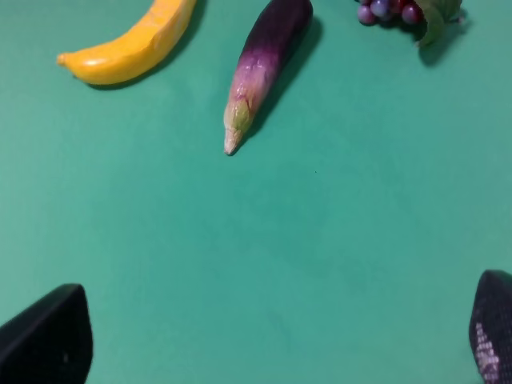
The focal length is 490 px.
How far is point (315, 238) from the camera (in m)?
0.377
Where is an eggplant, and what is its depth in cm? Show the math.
Pixel: (280, 28)
Edge pixels: (238, 59), (275, 81)
Size in pixels = √((275 - 238)² + (81 - 59)²) = 43 px
Actual size ≈ 3.7 cm
Distance from the camera = focal length × actual size / size in pixels = 490 × 3.7 / 43 = 42.2 cm
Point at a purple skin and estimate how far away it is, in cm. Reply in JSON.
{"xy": [366, 18], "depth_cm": 47.3}
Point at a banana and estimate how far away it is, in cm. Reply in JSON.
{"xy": [114, 62], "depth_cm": 43.2}
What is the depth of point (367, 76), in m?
0.450
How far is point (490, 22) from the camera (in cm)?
47.7
